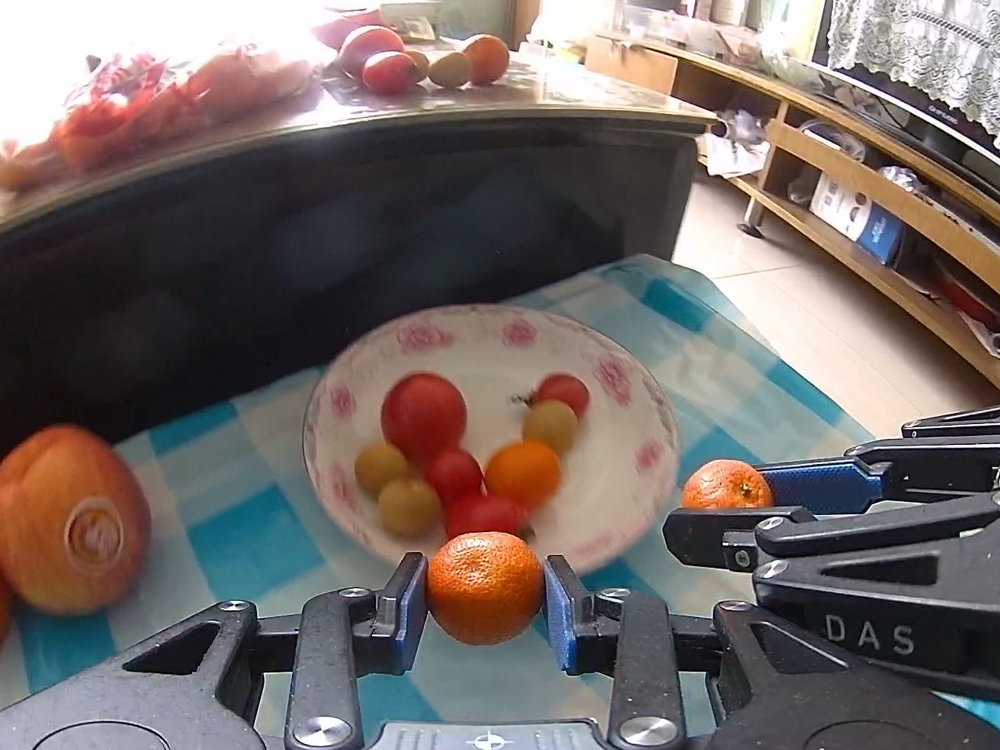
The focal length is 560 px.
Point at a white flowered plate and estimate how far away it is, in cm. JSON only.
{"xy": [496, 353], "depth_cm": 31.3}
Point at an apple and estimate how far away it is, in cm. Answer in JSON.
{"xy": [65, 507], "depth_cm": 15.9}
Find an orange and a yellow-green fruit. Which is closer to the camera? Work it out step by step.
Orange: at (483, 590), depth ~ 13.1 cm
Yellow-green fruit: at (549, 423), depth ~ 25.5 cm
Comparison: 13.1 < 25.5
Closer: orange
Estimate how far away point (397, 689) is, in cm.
19.8
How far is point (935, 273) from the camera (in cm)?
86.6
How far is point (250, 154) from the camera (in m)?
0.216
